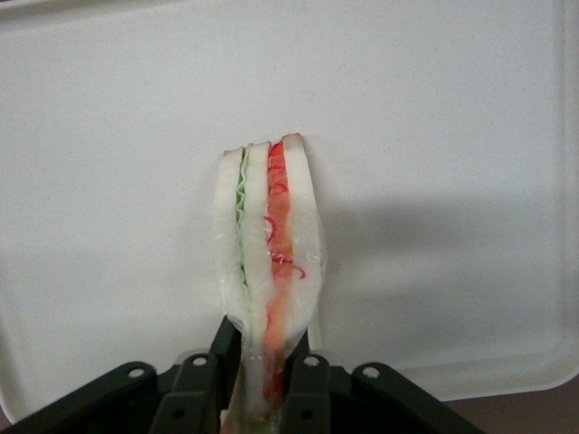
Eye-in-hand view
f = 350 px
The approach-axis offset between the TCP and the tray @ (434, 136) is 53 millimetres.
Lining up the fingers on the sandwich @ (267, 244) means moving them 2 millimetres to the right and 44 millimetres up.
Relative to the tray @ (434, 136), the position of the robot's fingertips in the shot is lower.
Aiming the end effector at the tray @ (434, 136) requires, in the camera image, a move up.
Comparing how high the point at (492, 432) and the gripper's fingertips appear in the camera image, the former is lower.
